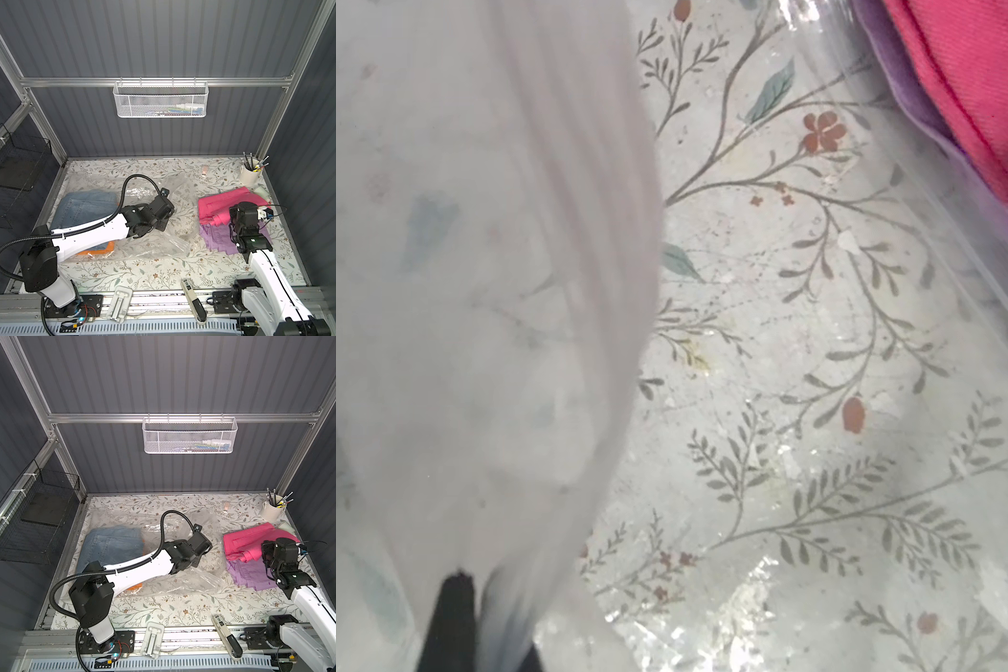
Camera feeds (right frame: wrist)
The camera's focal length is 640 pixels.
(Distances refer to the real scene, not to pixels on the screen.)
If I drew a straight line from the spot at pixel (887,21) to the spot at pixel (718,543), how long would it be?

6.9 in.

Distance of the spot at pixel (685,463) from the lens?

9.2 in.

Please compute the straight-line distance between the spot at pixel (603,567) and the spot at pixel (685,463).

1.7 in.

Report the depth value at the spot at pixel (649,428).

9.2 in.

how far away is the spot at pixel (718,543) from the camera in this shot

9.2 in.

